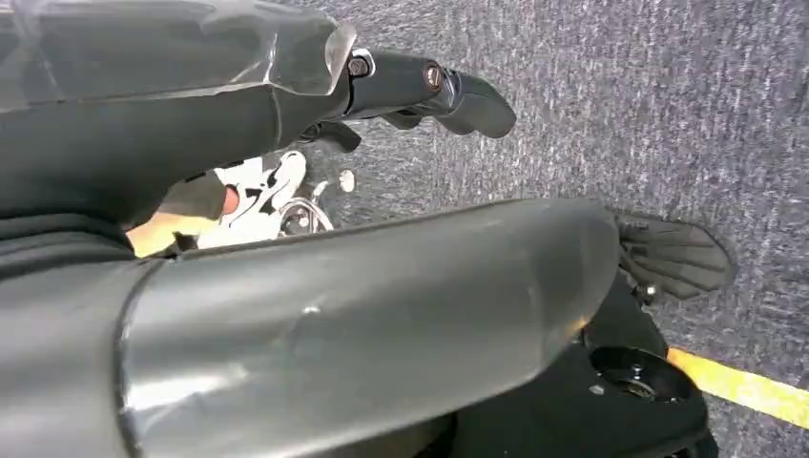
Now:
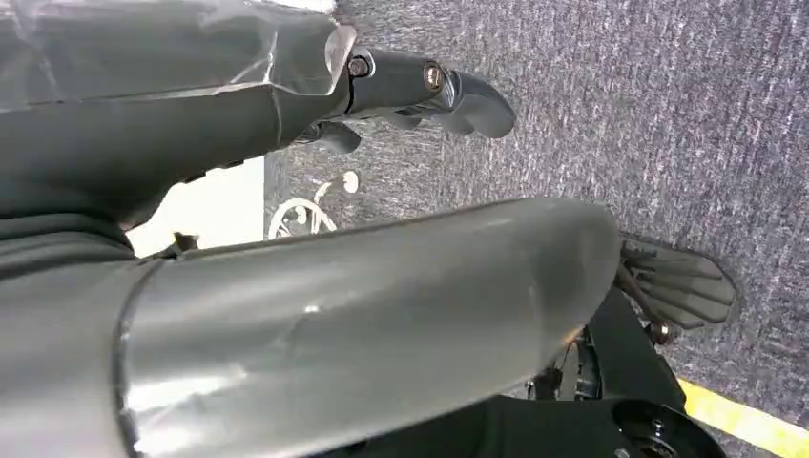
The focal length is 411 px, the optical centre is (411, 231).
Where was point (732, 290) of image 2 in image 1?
[724, 257]
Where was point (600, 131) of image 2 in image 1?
[586, 111]
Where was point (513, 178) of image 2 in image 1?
[505, 165]
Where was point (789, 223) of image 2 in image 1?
[775, 186]
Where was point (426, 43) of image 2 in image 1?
[413, 39]
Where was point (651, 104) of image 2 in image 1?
[633, 81]
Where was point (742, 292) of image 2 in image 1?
[735, 259]
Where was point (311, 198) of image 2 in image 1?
[309, 199]
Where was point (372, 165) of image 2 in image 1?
[367, 163]
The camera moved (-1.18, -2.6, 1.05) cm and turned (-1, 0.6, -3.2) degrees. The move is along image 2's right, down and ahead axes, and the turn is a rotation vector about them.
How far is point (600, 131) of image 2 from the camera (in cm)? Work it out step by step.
Match in image 1: (586, 111)
Lens distortion: small
Without the rotation = (586, 111) rotated by (1, -0.6, 3.2) degrees = (588, 114)
Disparity in y = 114 − 131 = -17 px
Pixels from centre = 114 − 231 = -117 px
Depth = (focal length × move down − pixels from centre × move ahead) / disparity = (411 × (-2.6) − (-117) × 1.05) / (-17) = (-1068.6 − (-122.85)) / (-17) = -945.75 / (-17) = 55.6 cm
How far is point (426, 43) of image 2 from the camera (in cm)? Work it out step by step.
Match in image 1: (413, 39)
Lens distortion: small
Without the rotation = (413, 39) rotated by (1, -0.6, 3.2) degrees = (420, 31)
Disparity in y = 31 − 43 = -12 px
Pixels from centre = 31 − 231 = -200 px
Depth = (focal length × move down − pixels from centre × move ahead) / disparity = (411 × (-2.6) − (-200) × 1.05) / (-12) = (-1068.6 − (-210)) / (-12) = -858.6 / (-12) = 71.5 cm
